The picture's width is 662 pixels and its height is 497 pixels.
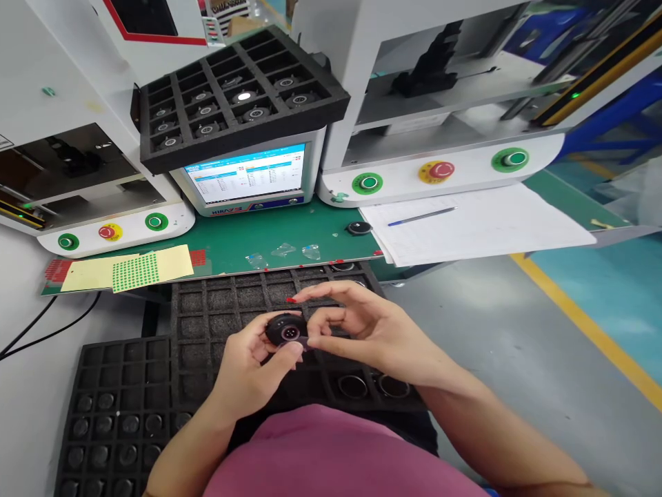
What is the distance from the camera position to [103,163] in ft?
1.175

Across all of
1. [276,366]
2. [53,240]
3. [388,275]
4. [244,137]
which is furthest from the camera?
[388,275]

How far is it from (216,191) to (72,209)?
40.8 centimetres

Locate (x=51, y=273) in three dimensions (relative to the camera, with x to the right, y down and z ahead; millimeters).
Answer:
(-708, 91, 345)

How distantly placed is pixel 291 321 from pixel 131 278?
438mm

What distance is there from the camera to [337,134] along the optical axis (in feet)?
1.385

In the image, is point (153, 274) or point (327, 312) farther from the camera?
point (153, 274)

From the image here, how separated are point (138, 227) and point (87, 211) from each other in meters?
0.164

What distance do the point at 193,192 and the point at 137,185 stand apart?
20.0cm

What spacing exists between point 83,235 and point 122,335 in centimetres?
58.2

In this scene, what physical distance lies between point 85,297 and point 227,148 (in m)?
0.801

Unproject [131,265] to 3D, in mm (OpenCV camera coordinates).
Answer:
(-465, 57, 405)

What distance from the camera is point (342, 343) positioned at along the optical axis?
204mm

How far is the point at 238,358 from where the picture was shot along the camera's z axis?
185 mm

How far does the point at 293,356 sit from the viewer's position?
0.631 feet

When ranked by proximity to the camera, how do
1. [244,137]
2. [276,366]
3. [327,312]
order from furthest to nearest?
[244,137] > [327,312] > [276,366]

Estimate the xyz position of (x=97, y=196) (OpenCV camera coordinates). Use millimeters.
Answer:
(-561, -182, 382)

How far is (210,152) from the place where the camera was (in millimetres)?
302

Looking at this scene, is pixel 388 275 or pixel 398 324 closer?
pixel 398 324

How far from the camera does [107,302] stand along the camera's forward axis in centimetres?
55.1

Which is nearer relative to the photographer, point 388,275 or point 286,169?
point 286,169

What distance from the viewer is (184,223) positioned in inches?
17.76

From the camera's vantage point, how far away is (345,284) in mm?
226
